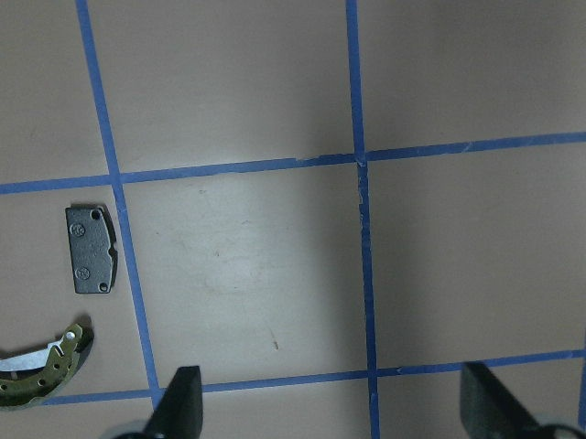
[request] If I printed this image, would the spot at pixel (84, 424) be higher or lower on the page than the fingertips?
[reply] lower
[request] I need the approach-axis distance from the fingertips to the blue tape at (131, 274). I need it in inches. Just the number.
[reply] 10.8
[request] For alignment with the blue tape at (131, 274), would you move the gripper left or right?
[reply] left
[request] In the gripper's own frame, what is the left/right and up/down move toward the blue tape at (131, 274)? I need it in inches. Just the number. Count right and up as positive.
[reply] -7.2, -1.2
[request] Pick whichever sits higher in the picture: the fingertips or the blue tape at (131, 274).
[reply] the blue tape at (131, 274)
